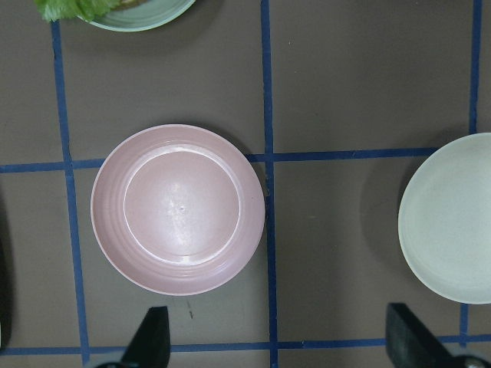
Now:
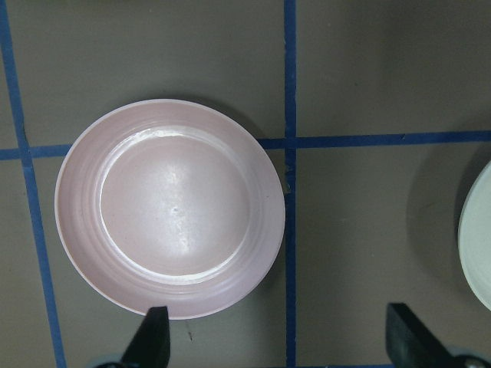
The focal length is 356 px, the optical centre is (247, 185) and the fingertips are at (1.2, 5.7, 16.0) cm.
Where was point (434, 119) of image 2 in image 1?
[376, 140]
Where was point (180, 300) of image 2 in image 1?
[184, 281]
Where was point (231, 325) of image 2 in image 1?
[224, 303]
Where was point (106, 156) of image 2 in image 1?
[130, 168]
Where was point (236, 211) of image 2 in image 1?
[228, 209]
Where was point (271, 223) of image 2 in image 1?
[255, 218]
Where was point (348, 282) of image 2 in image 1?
[317, 268]
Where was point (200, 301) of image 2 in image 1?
[199, 281]
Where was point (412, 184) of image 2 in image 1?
[362, 189]
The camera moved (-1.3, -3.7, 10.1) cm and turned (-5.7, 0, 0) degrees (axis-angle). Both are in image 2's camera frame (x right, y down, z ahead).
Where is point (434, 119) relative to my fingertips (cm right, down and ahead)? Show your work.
In image 1: (376, 140)
Lens distortion: small
Corrected for the turn = (376, 140) rotated by (5.7, 0, 0) degrees = (378, 103)
Shift in x = 378 − 434 = -56 px
Pixels from centre = 378 − 247 = 131 px
Depth = (focal length × move right − pixels from centre × move ahead) ÷ shift = (356 × (-1.3) − 131 × 10.1) ÷ (-56) = (-462.8 − 1323.1) ÷ (-56) = -1785.9 ÷ (-56) = 31.9 cm
Right of the camera = (x − centre x) × depth ÷ focal length = (434 − 247) × 31.9 ÷ 356 = 16.8 cm
Down from the camera = (y − centre y) × depth ÷ focal length = (119 − 185) × 31.9 ÷ 356 = -5.9 cm
Offset = (right, down, depth) − fingertips = (16.8, -5.9, 31.9) − (1.2, 5.7, 16.0) = (15.6, -11.6, 15.9) cm
Is that point where the fingertips would close? no
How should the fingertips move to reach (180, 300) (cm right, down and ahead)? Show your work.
In image 1: (184, 281)
Lens distortion: small
Corrected for the turn = (184, 281) rotated by (5.7, 0, 0) degrees = (185, 244)
Shift in y = 244 − 300 = -56 px
Pixels from centre = 244 − 185 = 59 px
Depth = (focal length × move down − pixels from centre × move ahead) ÷ shift = (356 × (-3.7) − 59 × 10.1) ÷ (-56) = (-1317.2 − 595.9) ÷ (-56) = -1913.1 ÷ (-56) = 34.2 cm
Right of the camera = (x − centre x) × depth ÷ focal length = (180 − 247) × 34.2 ÷ 356 = -6.4 cm
Down from the camera = (y − centre y) × depth ÷ focal length = (300 − 185) × 34.2 ÷ 356 = 11.0 cm
Offset = (right, down, depth) − fingertips = (-6.4, 11.0, 34.2) − (1.2, 5.7, 16.0) = (-7.6, 5.3, 18.2) cm
Is that point where the fingertips would close? no
